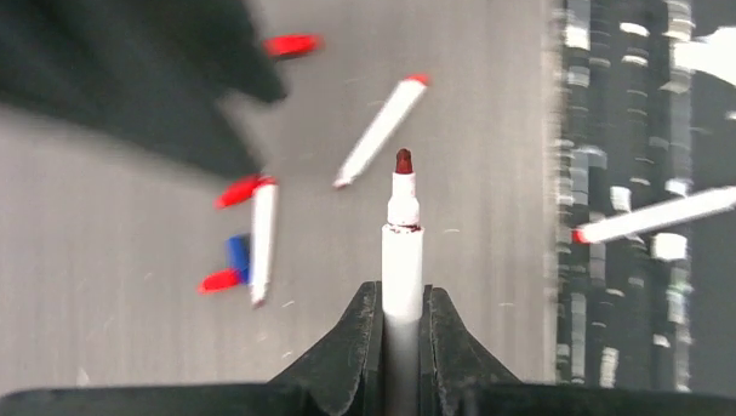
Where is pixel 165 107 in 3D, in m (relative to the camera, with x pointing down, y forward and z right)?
(-0.024, 0.130, -0.048)

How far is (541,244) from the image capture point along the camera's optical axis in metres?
0.283

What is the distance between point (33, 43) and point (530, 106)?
0.769 feet

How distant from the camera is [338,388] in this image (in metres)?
0.076

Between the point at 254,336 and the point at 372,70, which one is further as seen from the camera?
the point at 254,336

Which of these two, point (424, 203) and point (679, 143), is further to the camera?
point (424, 203)

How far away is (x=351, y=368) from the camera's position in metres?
0.085

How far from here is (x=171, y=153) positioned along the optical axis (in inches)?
5.37

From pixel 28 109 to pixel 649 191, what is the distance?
0.849ft

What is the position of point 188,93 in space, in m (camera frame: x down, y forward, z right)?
(-0.027, 0.129, -0.042)

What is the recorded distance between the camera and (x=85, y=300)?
43.9cm

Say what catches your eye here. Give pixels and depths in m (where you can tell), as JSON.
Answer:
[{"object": "blue cap", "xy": [239, 256], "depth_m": 0.363}, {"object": "red cap", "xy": [244, 192]}, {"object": "white pen", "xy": [401, 241], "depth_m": 0.107}]

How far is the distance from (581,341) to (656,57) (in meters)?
0.152

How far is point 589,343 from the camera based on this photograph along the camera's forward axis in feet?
0.881

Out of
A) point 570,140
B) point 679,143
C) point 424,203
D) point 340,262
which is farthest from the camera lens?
point 340,262

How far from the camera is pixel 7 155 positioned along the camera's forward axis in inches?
19.17

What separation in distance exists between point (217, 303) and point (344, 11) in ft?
0.714

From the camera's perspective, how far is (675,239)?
0.252 metres
